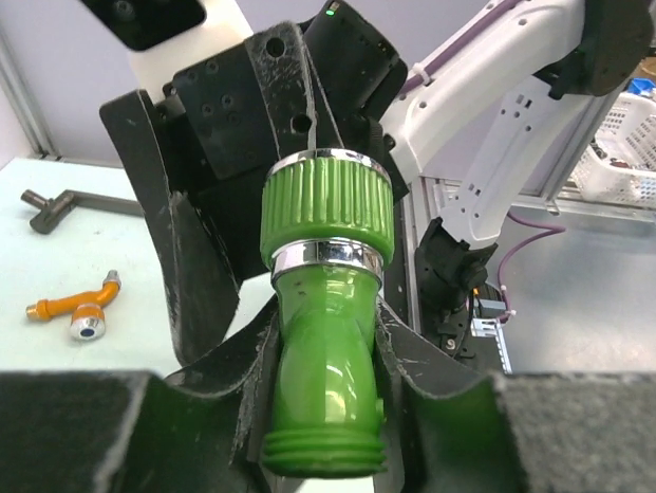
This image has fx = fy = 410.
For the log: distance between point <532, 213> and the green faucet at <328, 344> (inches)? 32.0 inches
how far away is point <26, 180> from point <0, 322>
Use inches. 12.3 inches
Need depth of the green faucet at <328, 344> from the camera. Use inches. 3.5 inches
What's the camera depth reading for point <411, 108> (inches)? 12.0 inches
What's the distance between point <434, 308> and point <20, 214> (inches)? 26.6 inches
